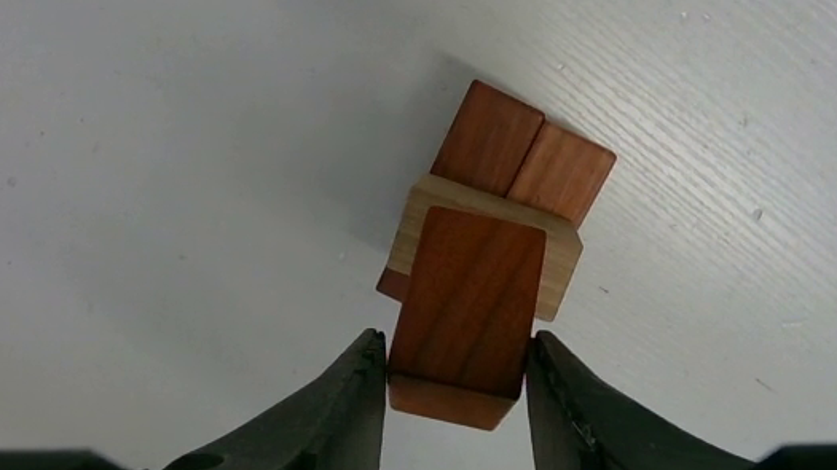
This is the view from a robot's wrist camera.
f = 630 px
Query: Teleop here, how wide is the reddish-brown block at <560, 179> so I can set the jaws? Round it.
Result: approx. 3 cm
